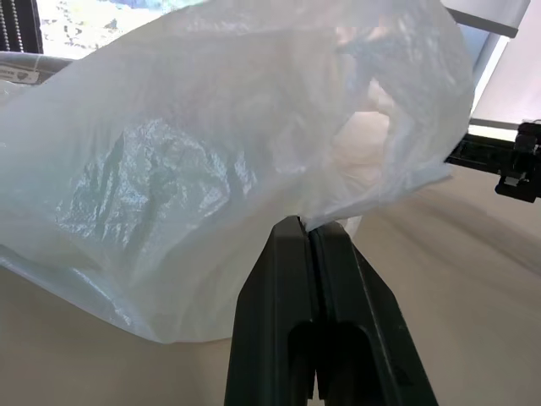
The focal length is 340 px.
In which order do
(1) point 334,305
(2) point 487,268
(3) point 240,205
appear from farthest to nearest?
1. (2) point 487,268
2. (3) point 240,205
3. (1) point 334,305

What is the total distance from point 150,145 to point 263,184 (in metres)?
0.04

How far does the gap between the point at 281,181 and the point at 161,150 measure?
1.68 inches

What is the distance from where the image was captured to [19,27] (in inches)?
22.33

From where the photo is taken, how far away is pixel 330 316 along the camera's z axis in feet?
0.20

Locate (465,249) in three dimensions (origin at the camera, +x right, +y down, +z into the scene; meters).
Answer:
(0.147, 0.035, 0.250)

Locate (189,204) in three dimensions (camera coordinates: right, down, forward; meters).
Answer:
(-0.026, 0.000, 0.109)

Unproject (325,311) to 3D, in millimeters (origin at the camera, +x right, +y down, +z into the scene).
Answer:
(10, 20, 62)

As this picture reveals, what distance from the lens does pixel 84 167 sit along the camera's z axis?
0.381ft

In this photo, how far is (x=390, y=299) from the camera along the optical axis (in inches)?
2.55

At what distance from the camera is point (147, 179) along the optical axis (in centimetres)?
11.3

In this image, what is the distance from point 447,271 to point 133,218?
202mm

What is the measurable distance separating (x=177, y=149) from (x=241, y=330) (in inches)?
2.77

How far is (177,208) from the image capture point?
0.363ft

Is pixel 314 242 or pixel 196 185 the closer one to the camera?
pixel 314 242

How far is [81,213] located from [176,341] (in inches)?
2.23

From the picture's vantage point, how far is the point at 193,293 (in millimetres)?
119

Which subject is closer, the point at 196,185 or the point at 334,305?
the point at 334,305

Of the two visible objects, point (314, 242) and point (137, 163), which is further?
point (137, 163)

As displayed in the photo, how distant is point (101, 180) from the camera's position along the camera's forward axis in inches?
4.52

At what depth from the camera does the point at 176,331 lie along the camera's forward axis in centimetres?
12.2

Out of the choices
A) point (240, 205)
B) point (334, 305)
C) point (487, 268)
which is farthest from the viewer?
point (487, 268)

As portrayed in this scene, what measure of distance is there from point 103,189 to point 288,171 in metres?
0.06
